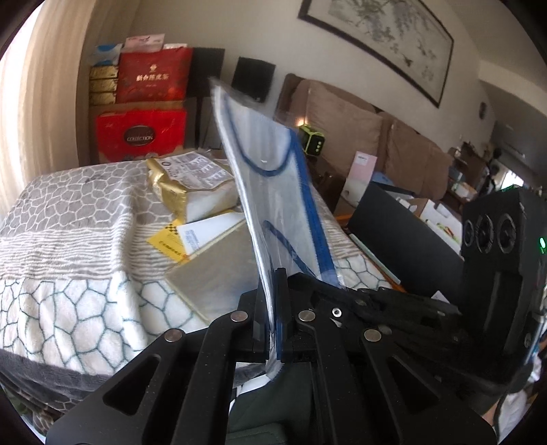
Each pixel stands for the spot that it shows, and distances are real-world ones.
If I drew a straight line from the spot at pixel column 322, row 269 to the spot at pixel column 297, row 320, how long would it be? About 6.1 centimeters.
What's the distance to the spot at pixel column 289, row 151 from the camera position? About 17.5 centimeters.
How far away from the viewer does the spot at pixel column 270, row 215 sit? About 14.2 centimeters.
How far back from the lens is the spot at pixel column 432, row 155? About 136.4 centimeters.
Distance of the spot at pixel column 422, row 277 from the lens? About 29.1 centimeters.
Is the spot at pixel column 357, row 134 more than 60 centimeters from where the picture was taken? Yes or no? Yes.
